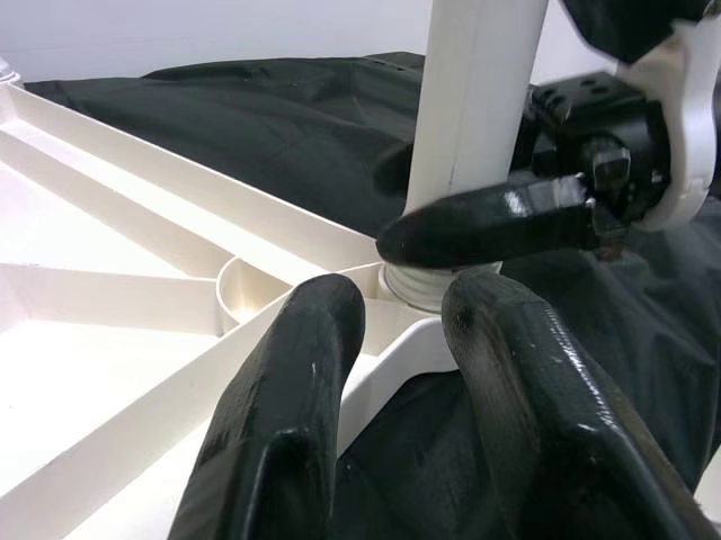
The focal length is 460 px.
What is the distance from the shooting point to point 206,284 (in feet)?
0.613

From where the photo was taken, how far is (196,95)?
414mm

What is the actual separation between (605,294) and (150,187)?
259 mm

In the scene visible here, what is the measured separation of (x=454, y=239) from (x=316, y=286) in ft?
0.242

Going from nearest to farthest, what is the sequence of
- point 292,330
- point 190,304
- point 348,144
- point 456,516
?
point 292,330
point 456,516
point 190,304
point 348,144

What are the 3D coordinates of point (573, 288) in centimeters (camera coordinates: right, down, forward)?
(11.1, 1.0, 24.1)

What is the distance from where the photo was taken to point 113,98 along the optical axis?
1.345ft

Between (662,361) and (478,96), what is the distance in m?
0.148

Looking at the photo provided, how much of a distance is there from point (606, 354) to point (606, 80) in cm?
11.5

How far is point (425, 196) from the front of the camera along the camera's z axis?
0.167 metres

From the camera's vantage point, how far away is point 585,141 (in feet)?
0.502

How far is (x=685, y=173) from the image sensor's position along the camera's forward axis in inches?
5.86

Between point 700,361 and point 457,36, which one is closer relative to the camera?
point 457,36

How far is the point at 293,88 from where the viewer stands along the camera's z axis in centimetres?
46.7

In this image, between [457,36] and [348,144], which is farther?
[348,144]

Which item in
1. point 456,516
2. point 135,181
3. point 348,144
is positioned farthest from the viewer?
point 348,144

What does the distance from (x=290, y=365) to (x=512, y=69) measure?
0.409 feet

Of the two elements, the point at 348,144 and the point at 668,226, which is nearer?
the point at 668,226

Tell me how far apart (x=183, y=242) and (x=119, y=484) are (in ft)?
0.391

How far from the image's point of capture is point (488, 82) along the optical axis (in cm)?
14.4

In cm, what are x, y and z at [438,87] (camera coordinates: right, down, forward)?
(2.5, -6.0, 14.9)

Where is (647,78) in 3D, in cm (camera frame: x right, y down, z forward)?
(9.2, -6.3, 14.9)

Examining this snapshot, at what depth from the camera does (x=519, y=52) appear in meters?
0.142
